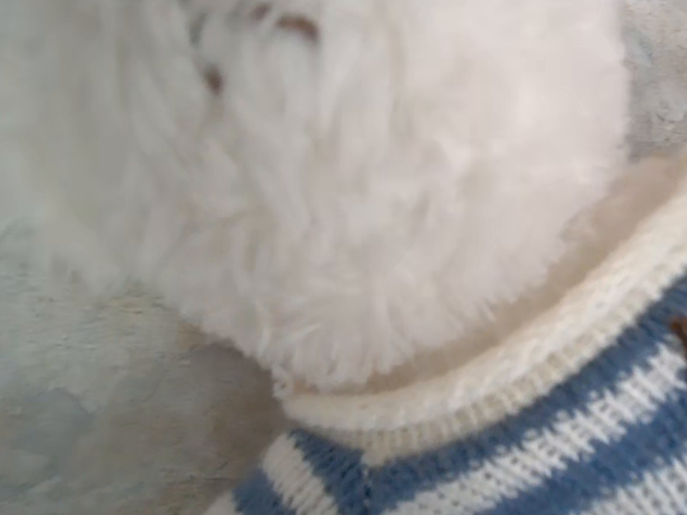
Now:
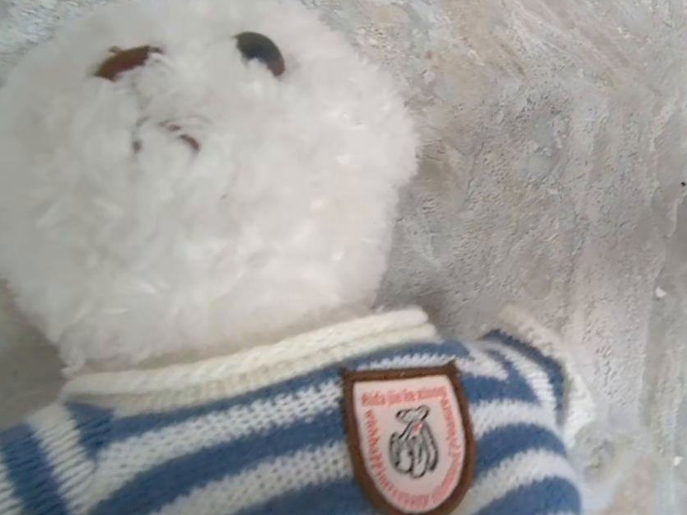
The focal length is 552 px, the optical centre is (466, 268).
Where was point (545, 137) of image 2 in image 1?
out of view
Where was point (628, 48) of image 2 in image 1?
out of view
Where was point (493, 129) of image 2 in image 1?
out of view
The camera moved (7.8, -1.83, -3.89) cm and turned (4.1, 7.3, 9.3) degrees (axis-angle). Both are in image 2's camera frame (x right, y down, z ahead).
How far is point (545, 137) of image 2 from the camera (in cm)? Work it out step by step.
Same point in image 1: out of view, so can't triangulate
Depth by eye ≈ 30.5 cm
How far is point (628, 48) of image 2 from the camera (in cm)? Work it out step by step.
Same point in image 1: out of view, so can't triangulate
Depth by eye ≈ 35.6 cm
